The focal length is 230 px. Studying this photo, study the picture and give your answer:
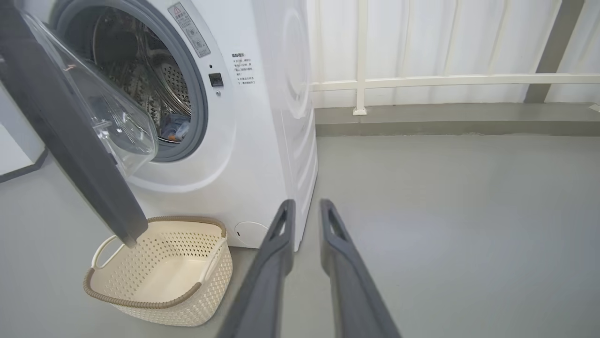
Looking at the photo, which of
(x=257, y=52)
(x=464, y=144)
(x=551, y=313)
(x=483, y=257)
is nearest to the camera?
(x=257, y=52)

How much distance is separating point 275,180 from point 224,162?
0.361ft

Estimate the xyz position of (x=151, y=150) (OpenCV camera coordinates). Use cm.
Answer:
(-25.8, -3.3, 39.3)

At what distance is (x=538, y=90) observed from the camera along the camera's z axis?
108.1cm

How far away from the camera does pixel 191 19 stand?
33.4cm

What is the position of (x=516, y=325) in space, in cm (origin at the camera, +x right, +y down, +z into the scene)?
(38.7, 27.7, 38.7)

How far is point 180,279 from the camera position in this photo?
1.893ft

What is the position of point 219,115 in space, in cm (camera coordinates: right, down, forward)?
(-14.8, -10.0, 42.0)

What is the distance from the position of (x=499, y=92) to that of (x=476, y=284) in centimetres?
111.6

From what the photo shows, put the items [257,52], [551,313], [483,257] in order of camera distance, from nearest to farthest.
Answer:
[257,52], [551,313], [483,257]

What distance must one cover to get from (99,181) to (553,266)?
2.660 feet

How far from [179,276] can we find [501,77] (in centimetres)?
145.5

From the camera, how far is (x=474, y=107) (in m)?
1.11

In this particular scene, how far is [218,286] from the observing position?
0.48 m

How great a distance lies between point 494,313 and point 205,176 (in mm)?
632

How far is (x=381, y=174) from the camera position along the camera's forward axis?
2.748 ft

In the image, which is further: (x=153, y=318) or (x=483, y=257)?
(x=483, y=257)

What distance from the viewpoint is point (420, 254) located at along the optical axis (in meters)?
0.54

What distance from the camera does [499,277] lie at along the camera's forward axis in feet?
1.53

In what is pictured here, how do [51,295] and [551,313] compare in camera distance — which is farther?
[51,295]

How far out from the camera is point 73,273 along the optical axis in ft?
2.04

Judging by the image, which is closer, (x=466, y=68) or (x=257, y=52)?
(x=257, y=52)

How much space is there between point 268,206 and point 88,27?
0.49 m
